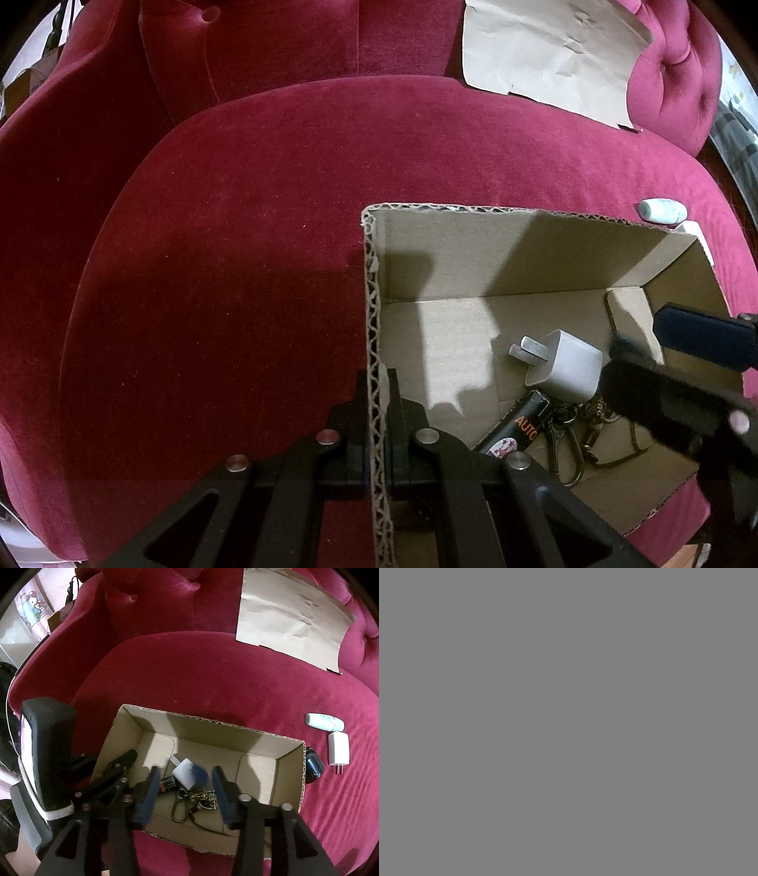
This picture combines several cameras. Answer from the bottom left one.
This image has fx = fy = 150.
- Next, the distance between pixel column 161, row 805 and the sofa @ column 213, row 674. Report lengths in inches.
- 8.8 inches.
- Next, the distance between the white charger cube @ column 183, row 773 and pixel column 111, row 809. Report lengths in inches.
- 4.1 inches.
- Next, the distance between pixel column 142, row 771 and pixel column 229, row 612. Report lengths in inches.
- 15.4 inches.
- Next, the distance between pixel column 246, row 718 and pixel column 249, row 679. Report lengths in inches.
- 3.1 inches.
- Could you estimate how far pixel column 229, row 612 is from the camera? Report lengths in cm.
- 25.5 centimeters.
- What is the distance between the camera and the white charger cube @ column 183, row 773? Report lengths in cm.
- 16.0 centimeters.
